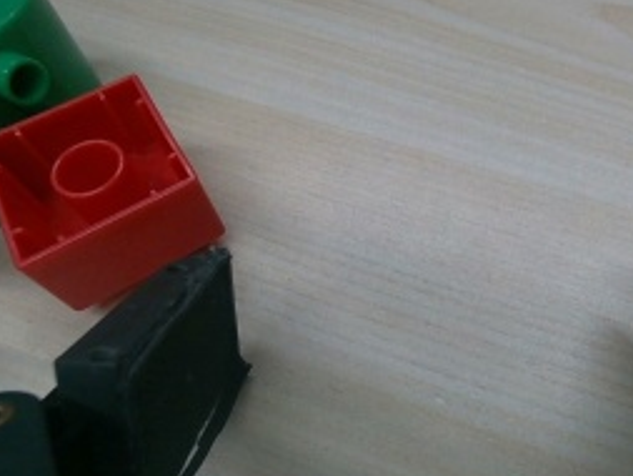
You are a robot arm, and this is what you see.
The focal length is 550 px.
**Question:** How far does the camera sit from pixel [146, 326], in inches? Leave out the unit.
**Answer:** 2.7

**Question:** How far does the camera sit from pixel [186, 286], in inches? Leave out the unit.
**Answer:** 3.1

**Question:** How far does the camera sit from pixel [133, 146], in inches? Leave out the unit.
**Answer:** 4.7

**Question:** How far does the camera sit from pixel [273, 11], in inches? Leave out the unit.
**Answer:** 6.2

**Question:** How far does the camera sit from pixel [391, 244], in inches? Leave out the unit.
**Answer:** 4.5

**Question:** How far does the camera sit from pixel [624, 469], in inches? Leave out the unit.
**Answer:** 3.4

